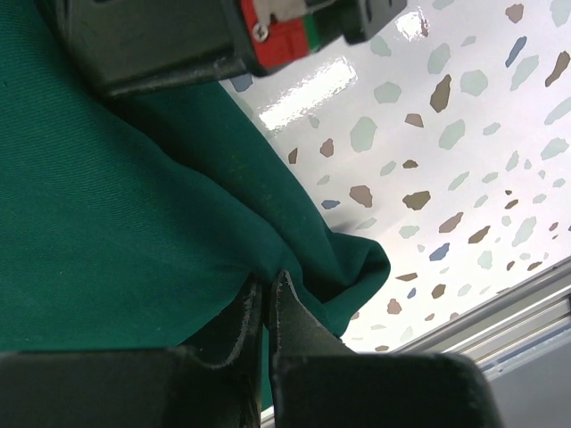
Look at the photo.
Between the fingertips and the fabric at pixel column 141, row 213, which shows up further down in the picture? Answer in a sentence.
In the picture, the fingertips appear further down.

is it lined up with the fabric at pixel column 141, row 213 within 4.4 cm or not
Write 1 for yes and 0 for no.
0

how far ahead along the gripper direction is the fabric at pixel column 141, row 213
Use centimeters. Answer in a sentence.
Depth-wise, along the approach, the fabric at pixel column 141, row 213 lies in front of the fingers by 0.7 cm.

